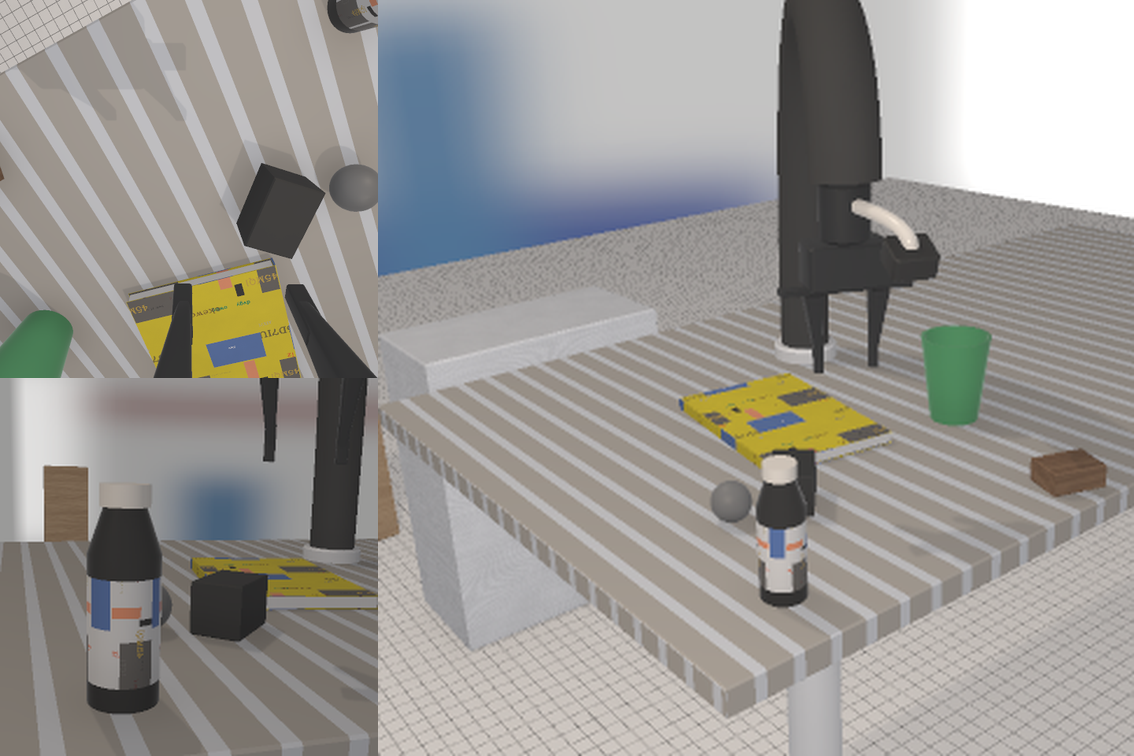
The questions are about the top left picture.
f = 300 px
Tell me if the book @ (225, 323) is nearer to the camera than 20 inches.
Yep.

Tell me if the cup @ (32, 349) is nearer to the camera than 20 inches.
Yep.

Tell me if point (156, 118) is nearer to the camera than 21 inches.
Yep.

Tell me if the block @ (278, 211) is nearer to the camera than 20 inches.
Yep.

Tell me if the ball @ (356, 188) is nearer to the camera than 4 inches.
Nope.

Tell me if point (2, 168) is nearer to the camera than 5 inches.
Nope.

